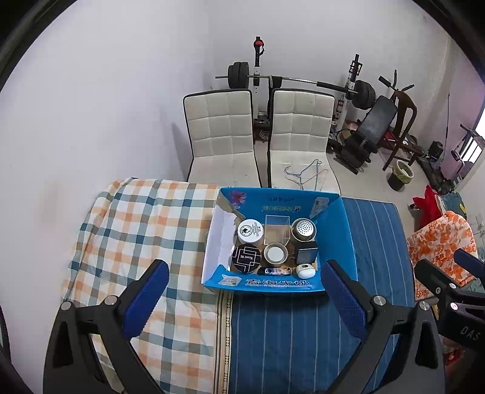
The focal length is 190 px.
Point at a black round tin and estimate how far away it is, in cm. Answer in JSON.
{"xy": [246, 258], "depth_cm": 40.8}
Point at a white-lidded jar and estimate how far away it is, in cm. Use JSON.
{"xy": [250, 230], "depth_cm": 43.7}
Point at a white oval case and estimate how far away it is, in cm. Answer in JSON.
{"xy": [305, 270], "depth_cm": 38.0}
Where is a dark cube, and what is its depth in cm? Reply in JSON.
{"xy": [307, 255], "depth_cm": 39.8}
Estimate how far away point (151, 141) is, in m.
0.819
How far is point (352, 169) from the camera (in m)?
1.508
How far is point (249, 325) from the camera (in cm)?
35.9
